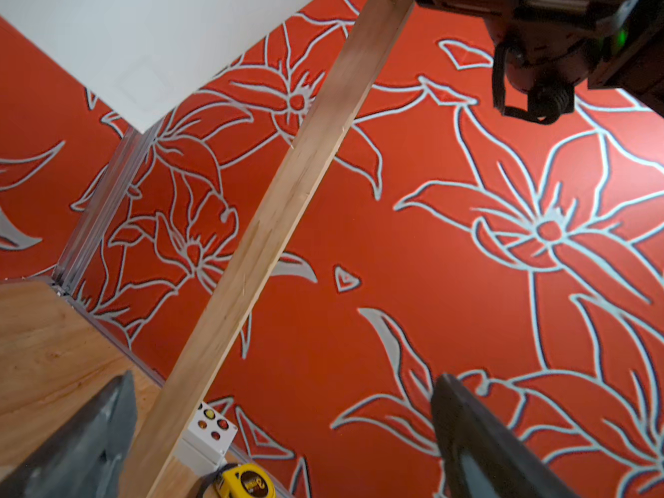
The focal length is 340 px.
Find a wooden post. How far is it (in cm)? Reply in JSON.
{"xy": [377, 26], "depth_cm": 20.9}
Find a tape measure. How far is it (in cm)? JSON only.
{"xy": [241, 481], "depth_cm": 37.7}
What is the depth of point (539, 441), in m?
0.436
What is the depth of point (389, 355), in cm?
49.3
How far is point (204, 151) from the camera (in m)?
0.603
